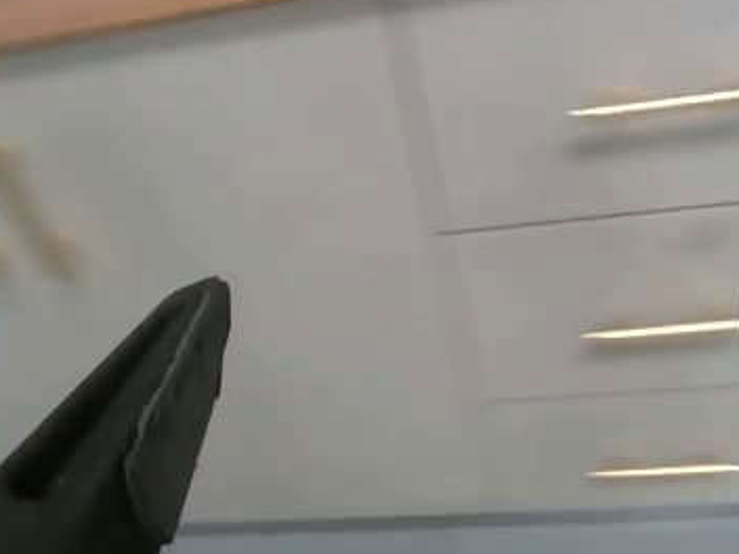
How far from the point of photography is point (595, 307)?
2.074ft

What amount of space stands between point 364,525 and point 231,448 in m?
0.27

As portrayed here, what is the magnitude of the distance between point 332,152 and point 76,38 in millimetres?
202

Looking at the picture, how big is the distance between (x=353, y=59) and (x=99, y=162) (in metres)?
0.24

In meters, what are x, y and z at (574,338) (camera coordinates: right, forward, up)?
(0.202, 0.659, -0.061)

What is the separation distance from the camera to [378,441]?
79.5cm

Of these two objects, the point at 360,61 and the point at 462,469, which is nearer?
the point at 360,61

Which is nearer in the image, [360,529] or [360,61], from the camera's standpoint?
[360,61]

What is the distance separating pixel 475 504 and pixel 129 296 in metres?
0.48

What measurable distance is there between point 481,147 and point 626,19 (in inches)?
5.55

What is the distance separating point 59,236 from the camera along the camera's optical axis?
0.66 metres

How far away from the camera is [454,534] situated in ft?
3.12

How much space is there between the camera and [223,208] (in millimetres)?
620

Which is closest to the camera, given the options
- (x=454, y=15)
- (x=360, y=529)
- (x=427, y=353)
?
(x=454, y=15)

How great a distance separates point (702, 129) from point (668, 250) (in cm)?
11.4

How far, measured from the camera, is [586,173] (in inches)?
21.65

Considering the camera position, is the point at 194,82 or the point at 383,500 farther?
the point at 383,500

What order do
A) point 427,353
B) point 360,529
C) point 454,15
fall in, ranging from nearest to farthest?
point 454,15, point 427,353, point 360,529

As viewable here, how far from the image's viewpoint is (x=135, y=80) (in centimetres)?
55.5

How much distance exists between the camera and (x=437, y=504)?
2.813ft

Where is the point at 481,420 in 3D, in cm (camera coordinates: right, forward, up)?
(12.5, 74.8, -16.0)

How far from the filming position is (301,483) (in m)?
0.86

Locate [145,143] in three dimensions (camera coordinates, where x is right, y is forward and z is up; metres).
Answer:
(-0.180, 0.589, 0.108)
